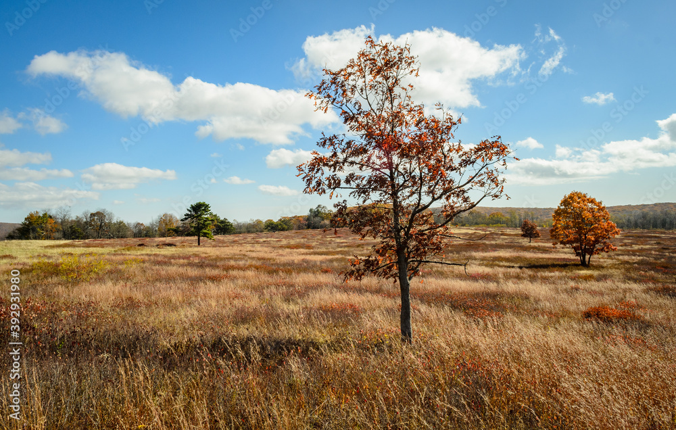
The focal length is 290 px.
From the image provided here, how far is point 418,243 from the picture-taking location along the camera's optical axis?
6137 mm

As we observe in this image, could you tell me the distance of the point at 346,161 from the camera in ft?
19.2

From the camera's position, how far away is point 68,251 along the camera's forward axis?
101ft

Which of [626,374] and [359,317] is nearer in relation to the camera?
[626,374]

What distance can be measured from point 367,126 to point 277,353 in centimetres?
501

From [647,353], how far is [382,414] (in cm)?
583

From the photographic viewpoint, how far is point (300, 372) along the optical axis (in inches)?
181

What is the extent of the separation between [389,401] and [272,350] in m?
3.02

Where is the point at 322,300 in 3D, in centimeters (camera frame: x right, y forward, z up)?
(-61, 1105, -328)

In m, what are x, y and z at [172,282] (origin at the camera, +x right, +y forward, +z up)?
(-8.00, 13.97, -3.29)

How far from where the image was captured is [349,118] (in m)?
6.07

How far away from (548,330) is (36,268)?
23396 millimetres

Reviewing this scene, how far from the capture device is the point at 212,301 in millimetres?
9938

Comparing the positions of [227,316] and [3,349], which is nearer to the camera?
[3,349]

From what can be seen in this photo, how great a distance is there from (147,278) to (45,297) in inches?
206

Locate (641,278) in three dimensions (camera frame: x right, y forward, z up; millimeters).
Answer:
(20935, 19922, -4411)

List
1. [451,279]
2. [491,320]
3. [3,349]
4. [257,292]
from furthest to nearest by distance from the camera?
[451,279], [257,292], [491,320], [3,349]

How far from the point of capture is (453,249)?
43.7 metres

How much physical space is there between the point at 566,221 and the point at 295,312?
100 feet

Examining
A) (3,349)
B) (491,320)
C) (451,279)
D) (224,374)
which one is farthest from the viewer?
(451,279)

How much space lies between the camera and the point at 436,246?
621 centimetres

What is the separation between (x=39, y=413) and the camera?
331cm

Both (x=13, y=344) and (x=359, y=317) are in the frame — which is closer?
(x=13, y=344)
